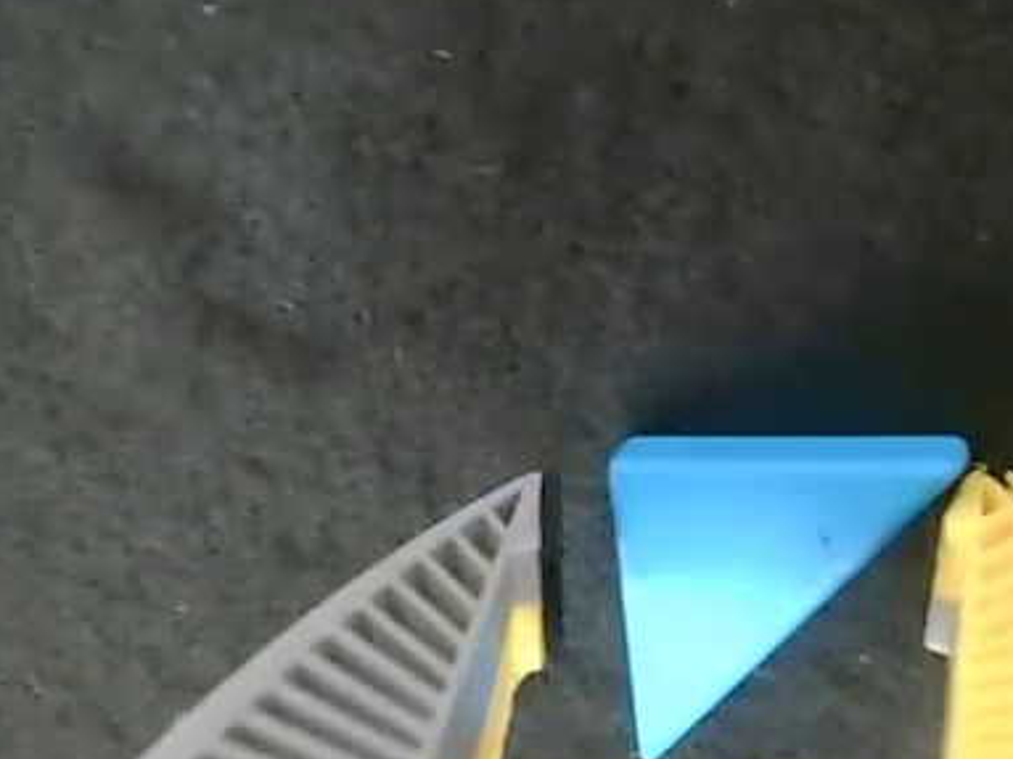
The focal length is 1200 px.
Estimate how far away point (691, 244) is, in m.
0.125
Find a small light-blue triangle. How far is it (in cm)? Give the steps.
Location: (728, 569)
Edges: (649, 436), (813, 611)
Size in pixels = √((813 − 649)² + (611 − 436)²) = 240 px
Real size ≈ 2.5 cm
Depth = focal length × real size ÷ size in pixels = 1200 × 2.5 ÷ 240 = 12.5 cm
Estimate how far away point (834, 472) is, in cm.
12.3
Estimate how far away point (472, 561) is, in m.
0.113
